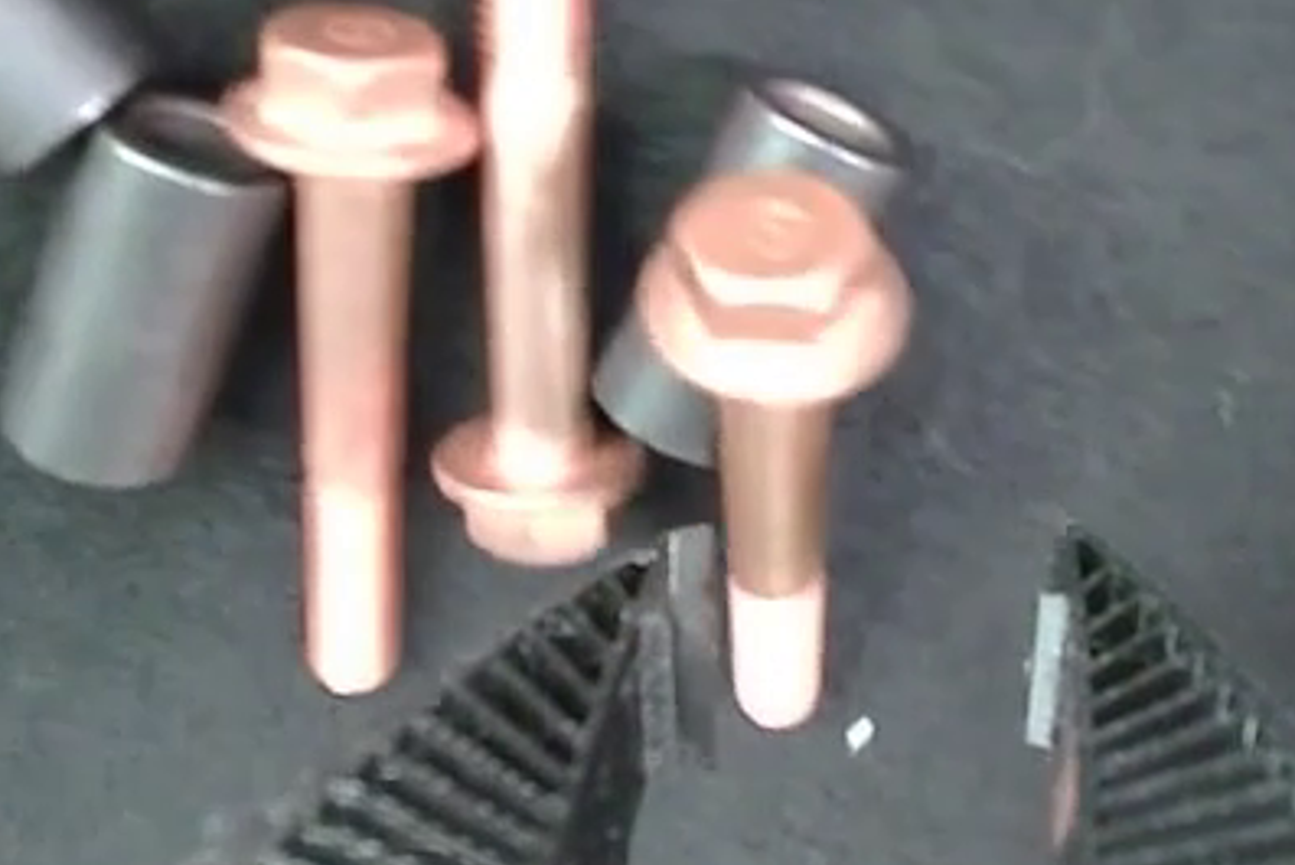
**Sanity check: how long is the dark grey tubular sleeve near x=164, y=226 really in centimetres? Number only.**
3.7

**Please give distance of the copper bolt near x=347, y=106 from the dark grey tubular sleeve near x=164, y=226. Measure in centimetres. Number only.**
2.1

**Can you tell how far the copper bolt near x=347, y=106 is from the camera in centimetres? Number only.**
12.0

